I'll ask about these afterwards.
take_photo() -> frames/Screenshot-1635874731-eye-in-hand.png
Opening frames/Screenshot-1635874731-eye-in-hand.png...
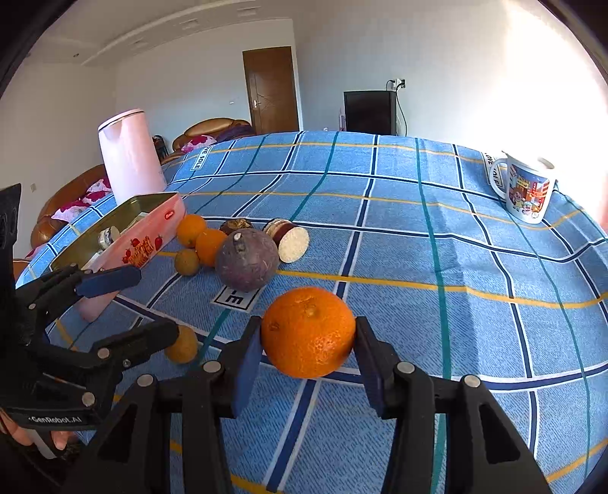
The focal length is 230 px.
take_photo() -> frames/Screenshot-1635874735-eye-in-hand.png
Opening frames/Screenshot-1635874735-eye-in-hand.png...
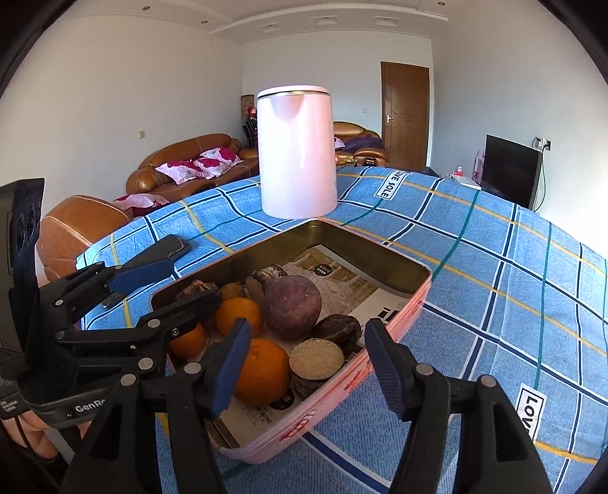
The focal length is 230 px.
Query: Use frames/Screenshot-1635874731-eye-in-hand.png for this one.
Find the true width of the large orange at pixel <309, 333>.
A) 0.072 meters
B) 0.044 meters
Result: B
